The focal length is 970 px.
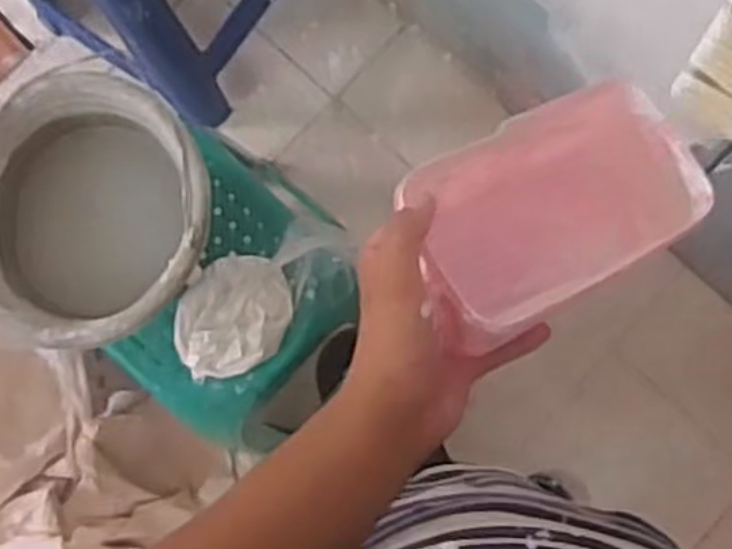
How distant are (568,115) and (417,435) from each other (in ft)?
0.749

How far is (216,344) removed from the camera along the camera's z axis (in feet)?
3.481

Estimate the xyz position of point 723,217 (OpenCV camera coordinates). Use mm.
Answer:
(549, -87, 1439)

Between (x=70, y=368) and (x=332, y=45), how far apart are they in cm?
71.1

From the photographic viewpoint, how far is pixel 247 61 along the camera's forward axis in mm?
1607

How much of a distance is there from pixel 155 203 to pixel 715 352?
0.883m

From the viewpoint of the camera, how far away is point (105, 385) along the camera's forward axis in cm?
125.4

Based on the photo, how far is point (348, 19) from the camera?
1629 millimetres

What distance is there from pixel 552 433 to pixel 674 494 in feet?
0.690

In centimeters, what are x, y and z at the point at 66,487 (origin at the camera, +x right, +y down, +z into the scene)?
(-34.5, 25.0, 117.0)

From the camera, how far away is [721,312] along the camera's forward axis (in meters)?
1.462

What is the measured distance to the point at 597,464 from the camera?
4.880 feet

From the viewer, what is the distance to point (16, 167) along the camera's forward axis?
1.011 meters

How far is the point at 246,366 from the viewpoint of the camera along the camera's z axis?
1069mm

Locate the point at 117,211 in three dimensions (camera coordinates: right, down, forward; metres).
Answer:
(-0.262, -0.067, 1.074)

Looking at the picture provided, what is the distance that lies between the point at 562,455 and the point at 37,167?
892 millimetres

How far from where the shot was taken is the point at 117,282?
1.088 meters
